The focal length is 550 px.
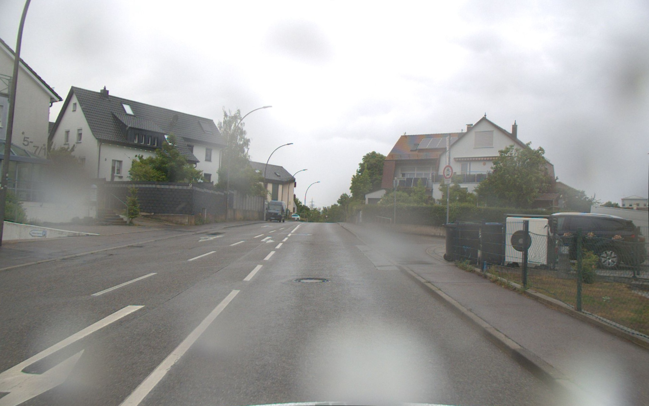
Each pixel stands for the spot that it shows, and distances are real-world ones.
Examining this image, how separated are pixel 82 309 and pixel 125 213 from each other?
104 ft

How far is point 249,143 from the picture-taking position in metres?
78.2

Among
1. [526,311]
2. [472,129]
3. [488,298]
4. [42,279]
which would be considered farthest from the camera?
[472,129]

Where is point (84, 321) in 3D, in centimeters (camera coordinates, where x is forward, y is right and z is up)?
(708, -318, -150)

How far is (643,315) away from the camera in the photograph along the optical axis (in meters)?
8.03

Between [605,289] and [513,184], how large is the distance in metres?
28.7

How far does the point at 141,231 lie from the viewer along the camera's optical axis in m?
27.7

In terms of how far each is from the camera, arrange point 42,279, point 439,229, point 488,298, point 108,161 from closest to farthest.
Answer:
point 488,298 → point 42,279 → point 439,229 → point 108,161

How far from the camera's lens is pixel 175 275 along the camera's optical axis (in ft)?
39.1

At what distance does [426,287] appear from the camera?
34.7 feet

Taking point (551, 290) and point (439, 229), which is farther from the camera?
point (439, 229)

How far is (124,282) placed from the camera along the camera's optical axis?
10886mm

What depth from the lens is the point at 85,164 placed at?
163ft

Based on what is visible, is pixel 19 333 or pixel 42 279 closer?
pixel 19 333

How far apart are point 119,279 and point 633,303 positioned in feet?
31.4

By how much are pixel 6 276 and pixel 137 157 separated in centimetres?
4150

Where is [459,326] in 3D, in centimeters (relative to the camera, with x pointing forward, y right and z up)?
(724, 172, -160)

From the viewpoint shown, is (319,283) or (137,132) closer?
(319,283)

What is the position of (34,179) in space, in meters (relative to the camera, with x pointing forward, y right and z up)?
(29.78, -16.12, 1.08)

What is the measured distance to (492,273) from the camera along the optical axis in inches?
439

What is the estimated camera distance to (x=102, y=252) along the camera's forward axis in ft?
55.6

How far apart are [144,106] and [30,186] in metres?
27.0

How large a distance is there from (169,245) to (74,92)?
37.0m
